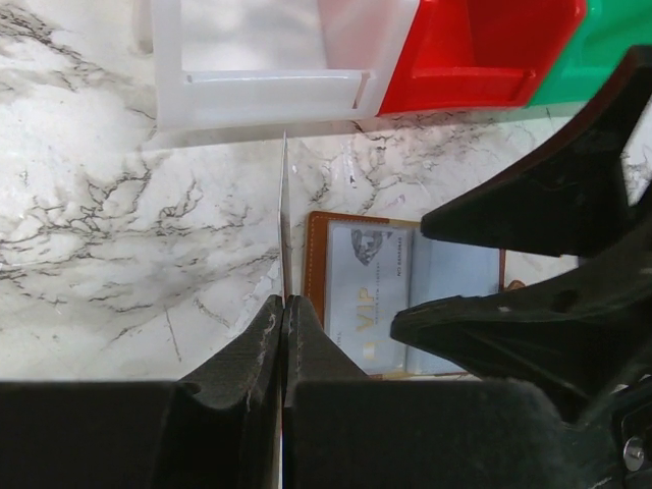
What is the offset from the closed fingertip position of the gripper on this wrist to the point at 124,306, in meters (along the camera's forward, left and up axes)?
(0.072, 0.090, -0.011)

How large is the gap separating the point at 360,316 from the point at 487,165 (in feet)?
0.51

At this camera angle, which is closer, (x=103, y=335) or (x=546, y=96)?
(x=103, y=335)

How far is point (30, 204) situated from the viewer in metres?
0.20

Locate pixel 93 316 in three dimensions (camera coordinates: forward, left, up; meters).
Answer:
(0.213, 0.115, -0.036)

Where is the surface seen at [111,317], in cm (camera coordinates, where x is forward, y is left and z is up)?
(21.7, 10.8, -3.7)

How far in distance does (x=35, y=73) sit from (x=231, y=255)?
0.13 meters

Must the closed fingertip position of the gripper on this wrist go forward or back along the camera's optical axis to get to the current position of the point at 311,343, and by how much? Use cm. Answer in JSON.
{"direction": "back", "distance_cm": 5.0}

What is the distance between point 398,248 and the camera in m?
0.29

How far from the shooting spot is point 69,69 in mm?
211

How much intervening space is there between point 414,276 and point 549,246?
8.8 centimetres

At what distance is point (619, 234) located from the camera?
0.19 metres

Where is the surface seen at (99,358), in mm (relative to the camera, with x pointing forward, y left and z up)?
(214, 113, -57)

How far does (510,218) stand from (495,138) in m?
0.14

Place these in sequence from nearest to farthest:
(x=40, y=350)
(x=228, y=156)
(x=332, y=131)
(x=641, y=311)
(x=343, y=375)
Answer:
(x=343, y=375) < (x=641, y=311) < (x=40, y=350) < (x=228, y=156) < (x=332, y=131)

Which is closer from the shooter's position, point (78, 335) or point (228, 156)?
point (78, 335)

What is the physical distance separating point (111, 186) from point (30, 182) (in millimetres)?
36

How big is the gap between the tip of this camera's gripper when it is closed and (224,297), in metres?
0.10

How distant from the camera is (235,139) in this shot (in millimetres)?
247

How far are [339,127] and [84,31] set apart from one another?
14.7cm

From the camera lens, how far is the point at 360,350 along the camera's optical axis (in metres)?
0.27

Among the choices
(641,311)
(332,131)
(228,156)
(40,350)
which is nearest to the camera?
(641,311)

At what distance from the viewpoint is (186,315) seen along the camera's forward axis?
0.23 metres

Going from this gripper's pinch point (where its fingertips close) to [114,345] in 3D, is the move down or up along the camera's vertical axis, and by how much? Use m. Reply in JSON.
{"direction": "down", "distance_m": 0.031}

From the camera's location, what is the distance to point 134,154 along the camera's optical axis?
0.732 ft

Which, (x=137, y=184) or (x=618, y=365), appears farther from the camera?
(x=137, y=184)

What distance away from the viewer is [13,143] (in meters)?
0.20
